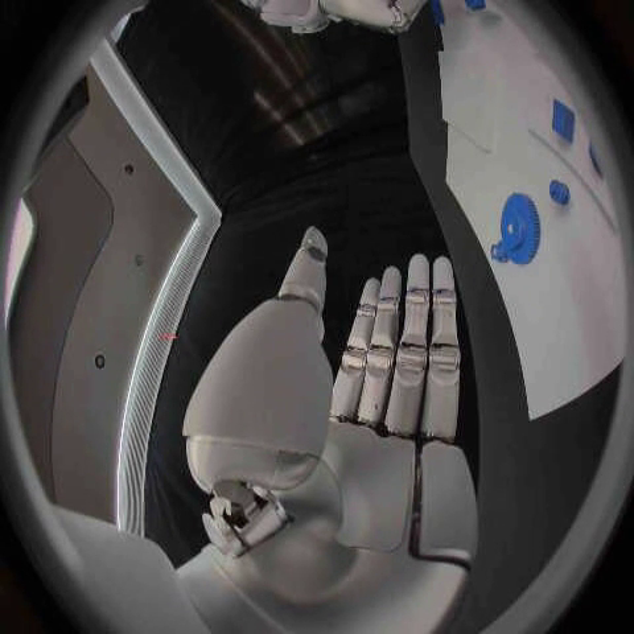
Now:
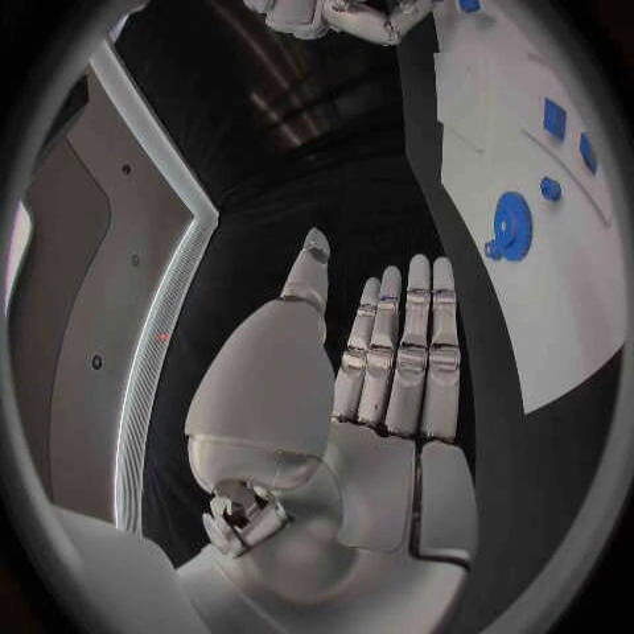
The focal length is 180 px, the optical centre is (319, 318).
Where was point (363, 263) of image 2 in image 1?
[363, 263]
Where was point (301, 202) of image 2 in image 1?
[304, 202]
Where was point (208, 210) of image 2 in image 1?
[210, 210]
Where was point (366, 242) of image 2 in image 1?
[369, 242]
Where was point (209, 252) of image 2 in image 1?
[211, 252]
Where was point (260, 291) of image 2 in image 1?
[261, 291]
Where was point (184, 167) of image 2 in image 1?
[186, 167]
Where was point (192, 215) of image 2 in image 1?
[195, 215]
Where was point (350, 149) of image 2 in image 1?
[353, 149]
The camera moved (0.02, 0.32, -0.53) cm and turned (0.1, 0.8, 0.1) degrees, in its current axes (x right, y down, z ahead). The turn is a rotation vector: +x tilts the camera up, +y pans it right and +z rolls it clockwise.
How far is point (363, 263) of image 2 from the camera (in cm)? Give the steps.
Same point in image 1: (363, 263)
Lens distortion: too large to triangulate
Depth by eye ≈ 73.8 cm
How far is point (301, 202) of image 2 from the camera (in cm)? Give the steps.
Same point in image 1: (304, 202)
Lens distortion: too large to triangulate
Depth by eye ≈ 105.9 cm
